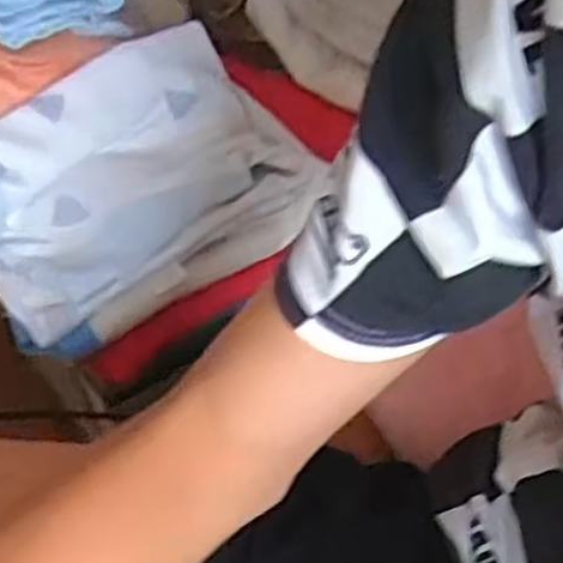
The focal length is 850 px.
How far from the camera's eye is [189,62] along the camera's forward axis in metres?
0.657

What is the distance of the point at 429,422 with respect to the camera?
0.482 meters

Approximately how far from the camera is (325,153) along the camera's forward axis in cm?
64.2

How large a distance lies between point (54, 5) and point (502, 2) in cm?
45.2

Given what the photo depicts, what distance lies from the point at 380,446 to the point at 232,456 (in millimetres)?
154

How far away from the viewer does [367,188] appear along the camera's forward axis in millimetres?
299

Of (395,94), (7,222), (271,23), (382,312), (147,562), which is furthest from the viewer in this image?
(271,23)

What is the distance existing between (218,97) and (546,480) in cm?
37.6

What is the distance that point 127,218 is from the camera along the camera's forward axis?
22.89 inches

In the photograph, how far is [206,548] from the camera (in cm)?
37.8

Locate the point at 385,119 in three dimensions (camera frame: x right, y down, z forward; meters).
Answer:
(0.034, -0.051, 0.292)

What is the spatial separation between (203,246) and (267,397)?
9.92 inches

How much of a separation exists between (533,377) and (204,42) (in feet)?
1.179

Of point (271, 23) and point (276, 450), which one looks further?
point (271, 23)

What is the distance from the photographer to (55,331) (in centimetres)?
55.1

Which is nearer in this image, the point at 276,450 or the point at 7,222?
the point at 276,450

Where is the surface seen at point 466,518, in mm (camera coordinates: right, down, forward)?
(92, 117, 407)

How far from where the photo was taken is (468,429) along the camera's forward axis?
18.82 inches

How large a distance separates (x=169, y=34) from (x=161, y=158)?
0.101 meters

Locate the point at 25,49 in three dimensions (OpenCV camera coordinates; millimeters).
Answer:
(-174, -153, 622)

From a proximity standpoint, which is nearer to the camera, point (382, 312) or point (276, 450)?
point (382, 312)

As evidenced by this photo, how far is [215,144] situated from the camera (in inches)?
24.27

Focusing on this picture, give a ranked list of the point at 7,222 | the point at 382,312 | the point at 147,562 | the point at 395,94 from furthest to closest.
1. the point at 7,222
2. the point at 147,562
3. the point at 382,312
4. the point at 395,94
